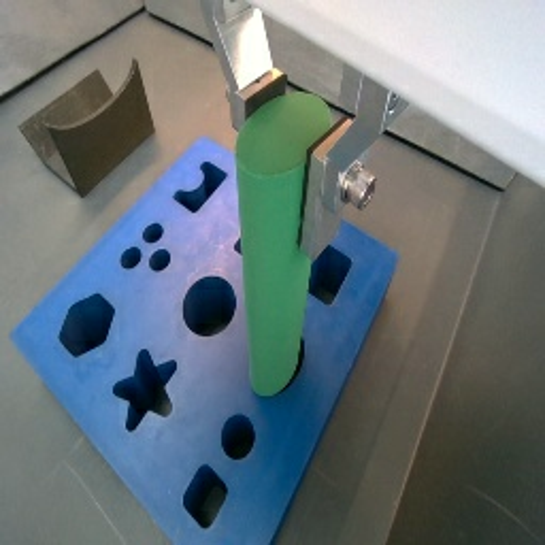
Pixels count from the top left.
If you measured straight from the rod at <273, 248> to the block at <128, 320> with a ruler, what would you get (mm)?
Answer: Roughly 167 millimeters.
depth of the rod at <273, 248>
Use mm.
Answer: Roughly 145 millimeters.
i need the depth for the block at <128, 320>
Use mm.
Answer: Roughly 263 millimeters.
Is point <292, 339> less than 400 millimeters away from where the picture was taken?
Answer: Yes.
